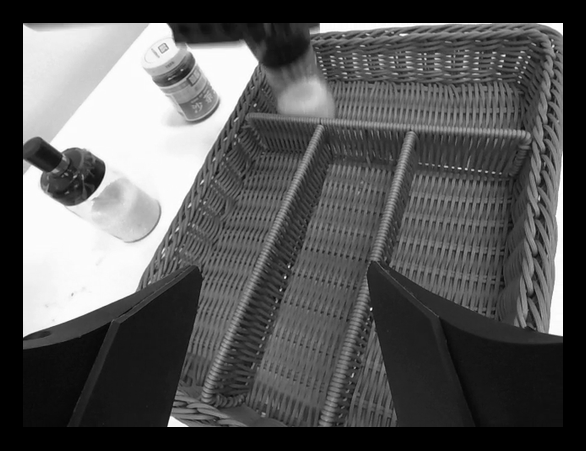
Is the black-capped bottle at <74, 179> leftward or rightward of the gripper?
left
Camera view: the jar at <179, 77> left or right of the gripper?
left
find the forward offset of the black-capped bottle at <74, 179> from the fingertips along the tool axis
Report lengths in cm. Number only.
15.8
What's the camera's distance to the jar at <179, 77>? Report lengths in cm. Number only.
40.8
